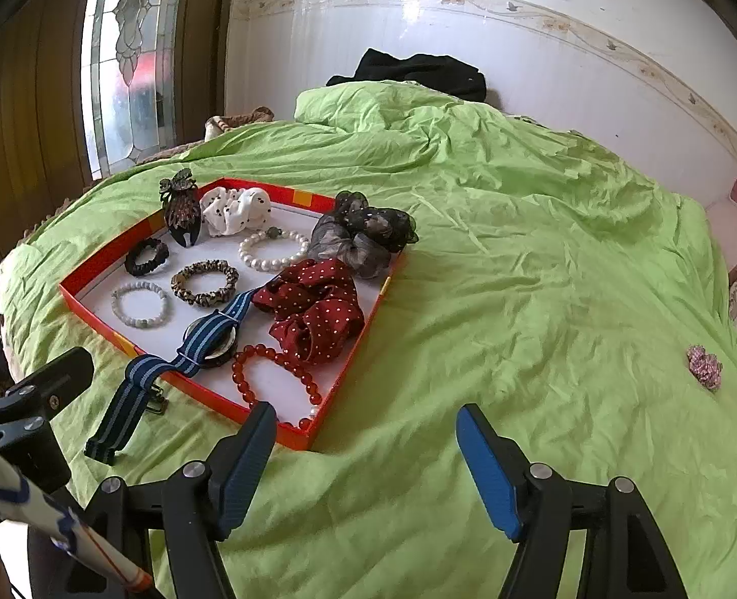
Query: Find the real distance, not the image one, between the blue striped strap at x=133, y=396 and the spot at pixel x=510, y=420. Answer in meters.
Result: 0.243 m
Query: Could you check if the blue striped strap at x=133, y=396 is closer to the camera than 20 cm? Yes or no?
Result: yes
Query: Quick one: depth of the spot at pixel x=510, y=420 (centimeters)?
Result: 19.3 cm
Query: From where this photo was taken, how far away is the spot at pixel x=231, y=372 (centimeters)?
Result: 18.7 cm
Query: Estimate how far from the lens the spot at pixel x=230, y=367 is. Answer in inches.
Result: 7.4 in
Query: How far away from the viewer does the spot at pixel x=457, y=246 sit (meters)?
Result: 0.374 m
